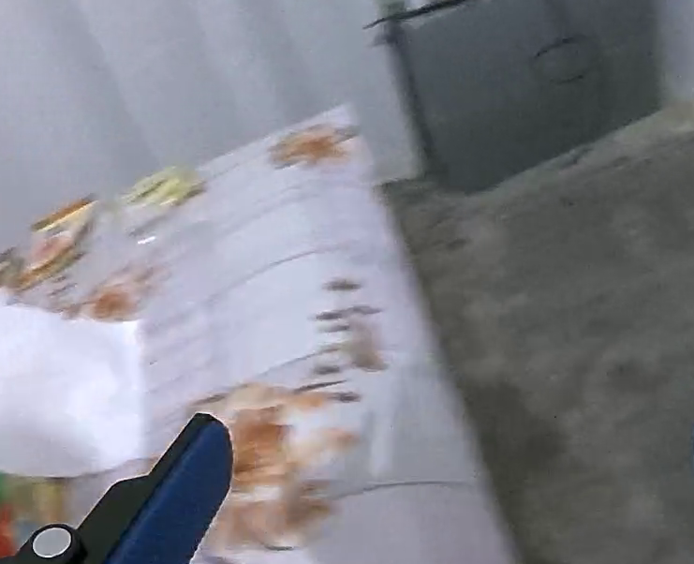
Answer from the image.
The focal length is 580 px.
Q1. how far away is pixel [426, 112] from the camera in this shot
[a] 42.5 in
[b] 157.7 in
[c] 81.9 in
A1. a

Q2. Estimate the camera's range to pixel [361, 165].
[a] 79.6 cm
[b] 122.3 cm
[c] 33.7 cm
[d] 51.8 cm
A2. d

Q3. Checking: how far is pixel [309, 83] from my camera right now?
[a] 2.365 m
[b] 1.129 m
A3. b

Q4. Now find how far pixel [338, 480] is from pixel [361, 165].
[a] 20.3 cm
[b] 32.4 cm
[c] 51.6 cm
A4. b

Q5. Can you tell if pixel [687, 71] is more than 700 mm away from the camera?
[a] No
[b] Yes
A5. b

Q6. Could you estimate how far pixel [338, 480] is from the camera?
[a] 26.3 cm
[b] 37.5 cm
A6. a

